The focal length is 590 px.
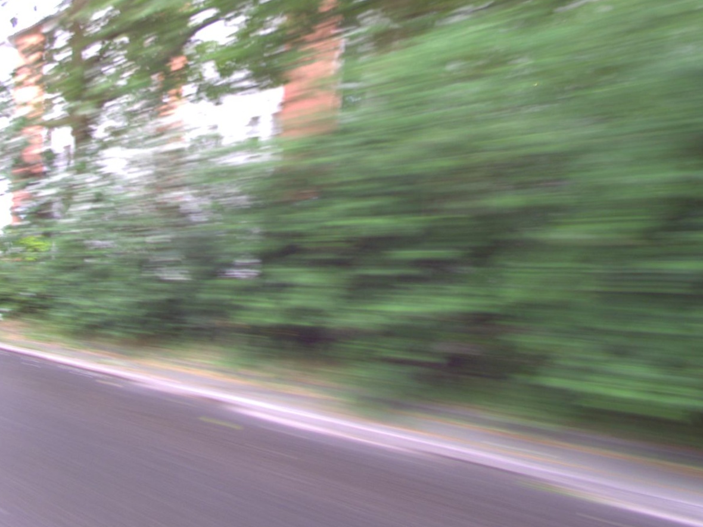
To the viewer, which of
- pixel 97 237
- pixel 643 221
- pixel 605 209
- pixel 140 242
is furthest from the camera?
pixel 97 237

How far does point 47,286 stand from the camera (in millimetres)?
8773

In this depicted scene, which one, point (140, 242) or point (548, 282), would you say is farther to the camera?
point (140, 242)

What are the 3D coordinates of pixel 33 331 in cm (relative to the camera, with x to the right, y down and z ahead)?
(-497, 105, 879)

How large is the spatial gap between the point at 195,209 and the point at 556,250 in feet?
16.7

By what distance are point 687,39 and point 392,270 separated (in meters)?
2.54

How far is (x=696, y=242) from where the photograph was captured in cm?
388

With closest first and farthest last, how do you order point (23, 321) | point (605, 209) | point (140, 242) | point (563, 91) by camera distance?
point (605, 209) → point (563, 91) → point (140, 242) → point (23, 321)

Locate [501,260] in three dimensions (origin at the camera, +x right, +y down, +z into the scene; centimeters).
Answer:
(118, -3, 496)

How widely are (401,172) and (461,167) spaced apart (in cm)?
65

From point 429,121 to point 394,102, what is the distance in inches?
23.5

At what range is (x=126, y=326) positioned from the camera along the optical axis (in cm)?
723

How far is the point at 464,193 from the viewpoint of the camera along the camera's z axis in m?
4.43

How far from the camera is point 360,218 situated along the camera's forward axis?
493 centimetres

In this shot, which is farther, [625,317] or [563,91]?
[563,91]

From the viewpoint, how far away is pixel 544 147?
450 cm

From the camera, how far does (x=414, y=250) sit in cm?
521

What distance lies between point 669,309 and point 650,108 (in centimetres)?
164

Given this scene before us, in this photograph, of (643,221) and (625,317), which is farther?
(625,317)

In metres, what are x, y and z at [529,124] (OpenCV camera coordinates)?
(1.16, -0.91, 4.12)

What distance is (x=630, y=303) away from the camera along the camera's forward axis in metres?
4.21

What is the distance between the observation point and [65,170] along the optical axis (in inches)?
334

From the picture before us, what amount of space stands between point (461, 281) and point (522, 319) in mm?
548
